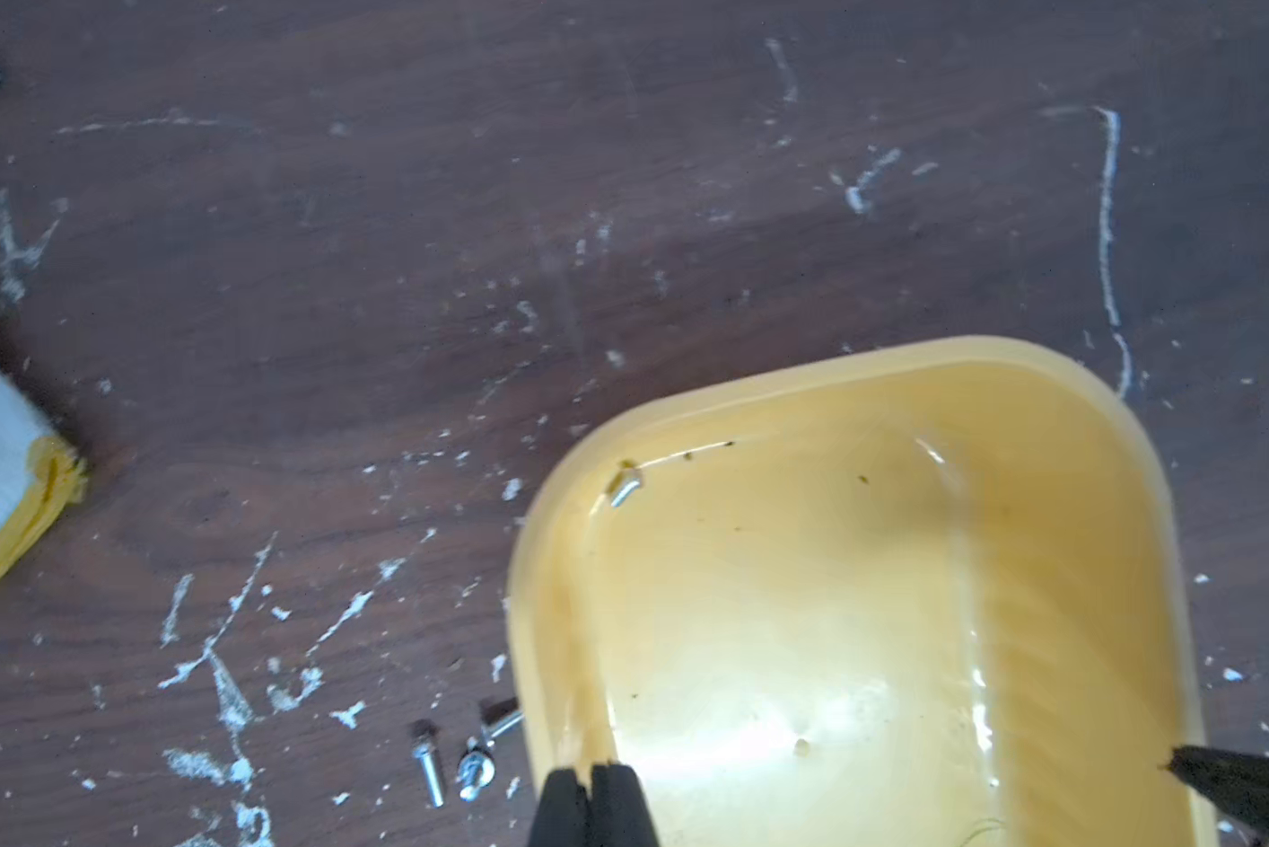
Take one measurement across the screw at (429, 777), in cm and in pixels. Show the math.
Real span ≈ 2.5 cm
Edges: (420, 735), (436, 807)
Span in the image = √((436 - 420)² + (807 - 735)²) = 74 px
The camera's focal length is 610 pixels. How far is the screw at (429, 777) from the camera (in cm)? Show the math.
Distance from the camera = focal length × real span / span in the image = 610 × 2.5 / 74 = 20.6 cm
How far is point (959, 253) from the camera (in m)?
0.206
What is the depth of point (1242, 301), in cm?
20.6
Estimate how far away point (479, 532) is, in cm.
21.4
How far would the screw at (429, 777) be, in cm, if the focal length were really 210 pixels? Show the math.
Distance from the camera = focal length × real span / span in the image = 210 × 2.5 / 74 = 7.1 cm
